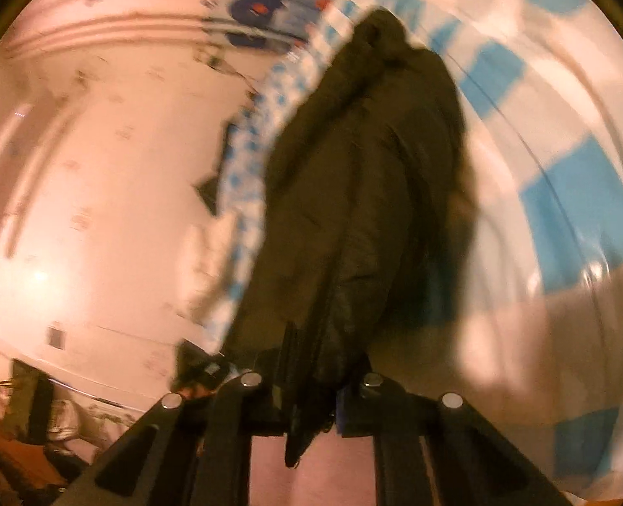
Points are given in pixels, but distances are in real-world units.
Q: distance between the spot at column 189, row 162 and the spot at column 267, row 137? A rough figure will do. Approximately 473 millimetres.
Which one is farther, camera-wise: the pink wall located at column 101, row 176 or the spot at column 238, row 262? The pink wall located at column 101, row 176.
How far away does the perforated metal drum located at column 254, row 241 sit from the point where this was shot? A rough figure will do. Not in the image.
